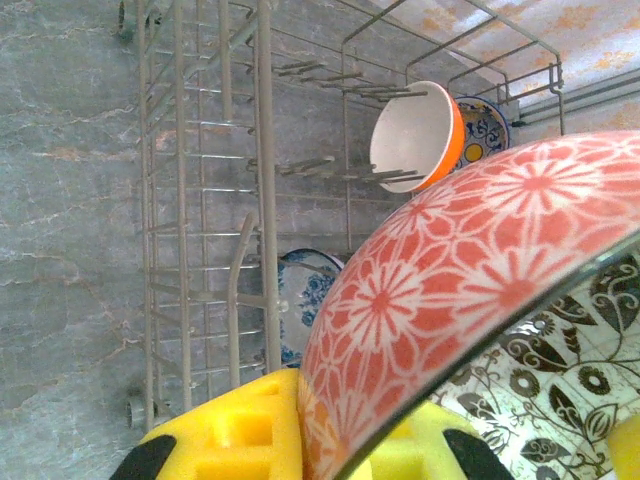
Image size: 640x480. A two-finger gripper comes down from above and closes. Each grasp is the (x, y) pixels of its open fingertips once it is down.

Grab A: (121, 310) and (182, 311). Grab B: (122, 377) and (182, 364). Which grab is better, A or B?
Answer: B

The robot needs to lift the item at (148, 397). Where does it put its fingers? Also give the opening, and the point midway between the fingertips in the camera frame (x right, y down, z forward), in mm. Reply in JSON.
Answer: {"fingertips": [[127, 371], [177, 368]], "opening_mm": 42, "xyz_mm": [-141, 112, 340]}

